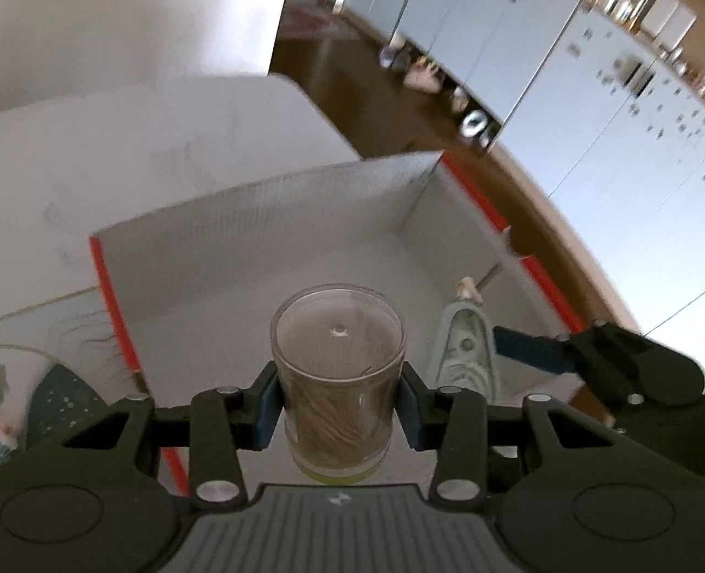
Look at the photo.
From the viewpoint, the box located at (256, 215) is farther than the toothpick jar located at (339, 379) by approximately 0.15 m.
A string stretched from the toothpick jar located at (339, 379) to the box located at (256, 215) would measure 0.18 m.
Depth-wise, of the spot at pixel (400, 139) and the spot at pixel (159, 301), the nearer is the spot at pixel (159, 301).
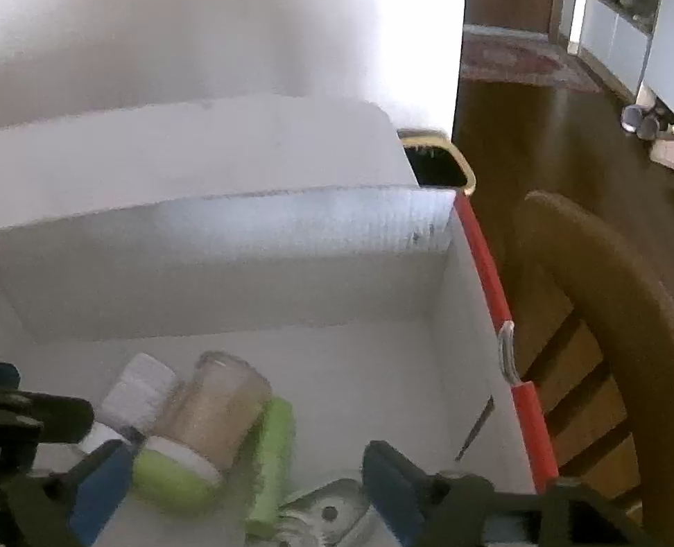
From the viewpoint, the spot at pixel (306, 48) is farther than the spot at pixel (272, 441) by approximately 0.88 m.
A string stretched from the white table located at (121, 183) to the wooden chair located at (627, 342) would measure 0.44 m.
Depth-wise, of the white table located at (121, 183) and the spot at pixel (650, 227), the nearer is the white table located at (121, 183).
